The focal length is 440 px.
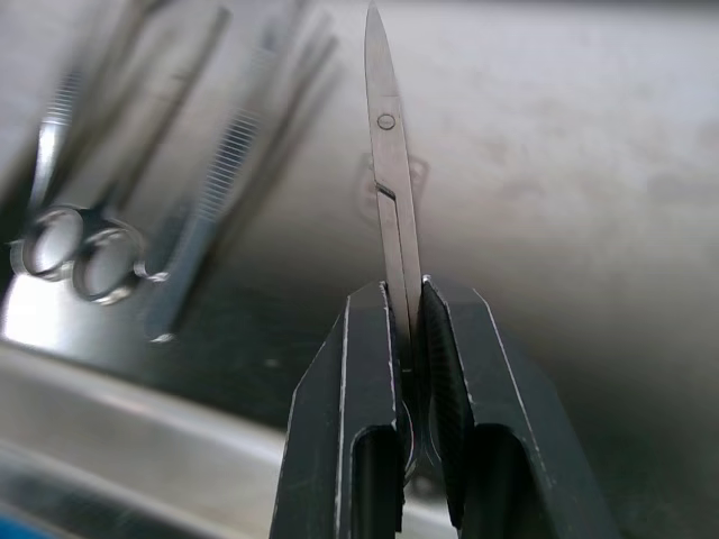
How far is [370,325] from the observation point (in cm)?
7.4

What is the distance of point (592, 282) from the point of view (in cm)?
12.2

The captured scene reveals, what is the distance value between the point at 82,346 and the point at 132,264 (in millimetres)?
27

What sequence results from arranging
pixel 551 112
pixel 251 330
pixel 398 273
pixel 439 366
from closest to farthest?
pixel 439 366, pixel 398 273, pixel 251 330, pixel 551 112

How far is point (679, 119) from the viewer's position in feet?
0.45

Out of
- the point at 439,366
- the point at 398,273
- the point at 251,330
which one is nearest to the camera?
the point at 439,366

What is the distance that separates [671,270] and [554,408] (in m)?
0.09

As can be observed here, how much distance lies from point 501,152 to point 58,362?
145 millimetres

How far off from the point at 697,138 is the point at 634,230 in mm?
38

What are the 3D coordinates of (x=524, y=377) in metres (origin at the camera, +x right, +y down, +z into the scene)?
(0.024, 0.017, 0.066)

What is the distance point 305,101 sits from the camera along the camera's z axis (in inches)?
5.96

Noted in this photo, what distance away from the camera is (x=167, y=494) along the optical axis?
0.11 meters

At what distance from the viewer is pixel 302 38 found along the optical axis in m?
0.16

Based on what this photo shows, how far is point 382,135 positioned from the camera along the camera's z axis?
11.1cm

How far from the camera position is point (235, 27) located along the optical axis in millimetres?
167

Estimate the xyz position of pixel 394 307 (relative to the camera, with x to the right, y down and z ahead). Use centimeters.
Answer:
(0.7, 0.9, 9.0)

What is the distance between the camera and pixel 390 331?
0.238 feet

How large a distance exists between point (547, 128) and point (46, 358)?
16.6 centimetres

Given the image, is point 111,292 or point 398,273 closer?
point 398,273

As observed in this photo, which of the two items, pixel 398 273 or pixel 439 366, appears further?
pixel 398 273

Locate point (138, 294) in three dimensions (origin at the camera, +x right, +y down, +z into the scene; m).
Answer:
(-0.066, 0.009, 0.131)

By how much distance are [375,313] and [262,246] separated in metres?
0.06

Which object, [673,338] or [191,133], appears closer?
[673,338]
